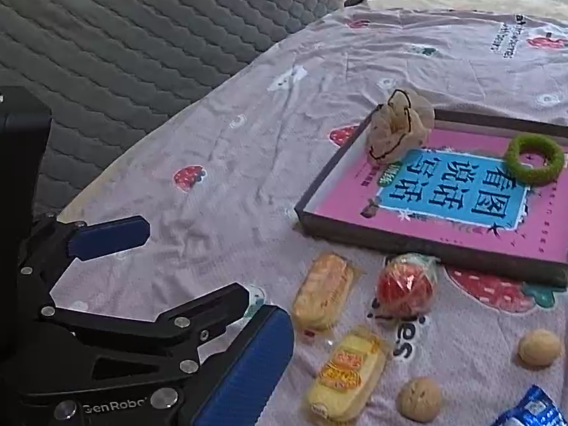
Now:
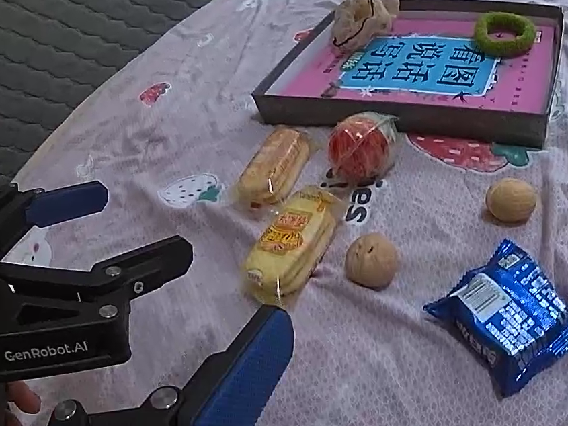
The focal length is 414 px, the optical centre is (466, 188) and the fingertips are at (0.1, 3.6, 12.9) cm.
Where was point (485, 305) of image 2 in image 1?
out of view
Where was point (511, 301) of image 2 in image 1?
out of view
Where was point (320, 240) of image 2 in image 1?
[374, 376]
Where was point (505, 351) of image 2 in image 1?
out of view
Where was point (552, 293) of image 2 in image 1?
out of view
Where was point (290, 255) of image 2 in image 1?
[351, 394]
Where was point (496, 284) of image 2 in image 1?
out of view
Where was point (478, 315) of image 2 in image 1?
out of view
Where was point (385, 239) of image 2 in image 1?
[433, 382]
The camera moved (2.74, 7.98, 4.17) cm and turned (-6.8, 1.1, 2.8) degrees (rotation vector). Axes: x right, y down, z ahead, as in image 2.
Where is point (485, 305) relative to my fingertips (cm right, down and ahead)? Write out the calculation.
Match in image 1: out of view, so can't triangulate
Estimated depth ≈ 21.7 cm
Right of the camera ≈ 1.1 cm
Down from the camera ≈ 6.3 cm
Offset = (right, down, depth) - fingertips = (1.1, 6.3, 21.7) - (0.1, 3.6, 12.9) = (1.0, 2.7, 8.8) cm
Between the fingers? no
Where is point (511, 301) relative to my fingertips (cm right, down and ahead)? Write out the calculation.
Match in image 1: out of view, so can't triangulate
Estimated depth ≈ 21.9 cm
Right of the camera ≈ 2.5 cm
Down from the camera ≈ 6.2 cm
Offset = (right, down, depth) - fingertips = (2.5, 6.2, 21.9) - (0.1, 3.6, 12.9) = (2.4, 2.6, 9.0) cm
Between the fingers? no
